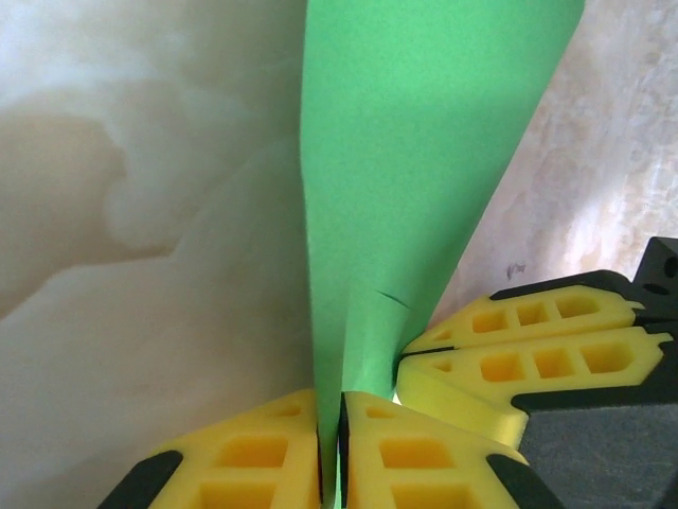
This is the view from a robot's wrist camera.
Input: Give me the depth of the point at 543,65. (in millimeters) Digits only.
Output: 140
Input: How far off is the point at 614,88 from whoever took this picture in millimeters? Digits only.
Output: 196
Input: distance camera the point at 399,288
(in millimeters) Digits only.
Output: 114
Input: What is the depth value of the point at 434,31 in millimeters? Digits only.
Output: 102
